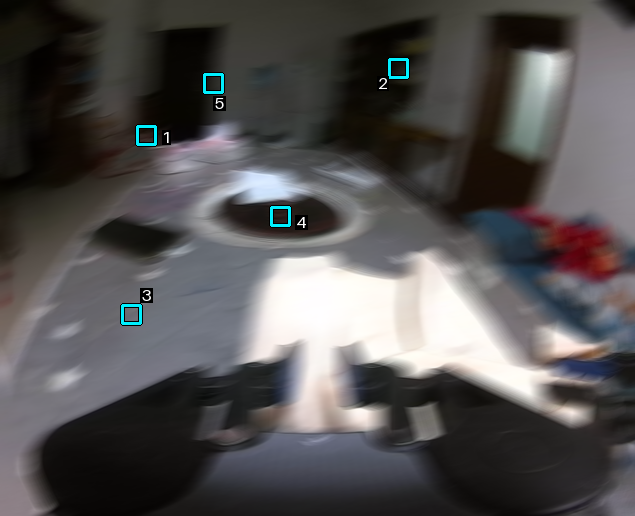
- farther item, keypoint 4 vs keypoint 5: keypoint 5
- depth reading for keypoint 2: 286.0 centimeters
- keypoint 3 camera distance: 25.9 centimeters
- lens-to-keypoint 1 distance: 289.6 centimeters
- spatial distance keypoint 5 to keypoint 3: 482.1 centimeters
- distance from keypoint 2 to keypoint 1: 323.8 centimeters
